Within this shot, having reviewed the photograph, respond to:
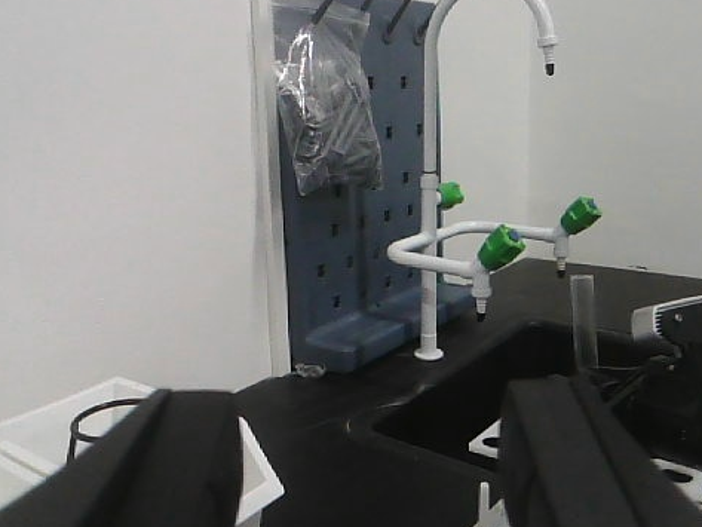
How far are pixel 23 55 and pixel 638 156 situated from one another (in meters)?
1.25

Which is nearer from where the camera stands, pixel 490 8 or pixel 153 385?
pixel 153 385

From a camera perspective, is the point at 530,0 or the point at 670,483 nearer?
the point at 670,483

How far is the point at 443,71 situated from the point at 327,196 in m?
0.44

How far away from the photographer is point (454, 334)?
3.963ft

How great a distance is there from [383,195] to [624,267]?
28.02 inches

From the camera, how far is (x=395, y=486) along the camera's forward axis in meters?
0.77

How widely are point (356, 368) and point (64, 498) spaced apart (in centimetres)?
100.5

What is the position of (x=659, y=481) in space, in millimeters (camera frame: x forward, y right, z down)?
(90, 38, 27)

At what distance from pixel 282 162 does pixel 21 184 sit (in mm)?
357

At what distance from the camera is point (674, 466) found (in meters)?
0.86

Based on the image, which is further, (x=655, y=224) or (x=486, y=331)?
(x=655, y=224)

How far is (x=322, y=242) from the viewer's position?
1085 mm

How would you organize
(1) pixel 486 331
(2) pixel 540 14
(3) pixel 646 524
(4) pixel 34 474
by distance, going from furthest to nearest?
(1) pixel 486 331
(2) pixel 540 14
(4) pixel 34 474
(3) pixel 646 524

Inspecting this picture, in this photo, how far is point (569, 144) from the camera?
5.372 feet

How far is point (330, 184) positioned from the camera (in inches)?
39.22

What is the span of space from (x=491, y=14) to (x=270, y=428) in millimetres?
992

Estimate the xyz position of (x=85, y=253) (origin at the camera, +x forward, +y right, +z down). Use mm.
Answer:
(810, -288, -11)

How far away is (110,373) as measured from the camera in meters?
0.86

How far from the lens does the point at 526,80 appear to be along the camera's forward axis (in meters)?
1.64

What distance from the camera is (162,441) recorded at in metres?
0.10

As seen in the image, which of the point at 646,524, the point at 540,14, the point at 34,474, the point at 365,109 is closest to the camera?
the point at 646,524

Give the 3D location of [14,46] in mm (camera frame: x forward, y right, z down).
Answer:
(721, -326, -210)
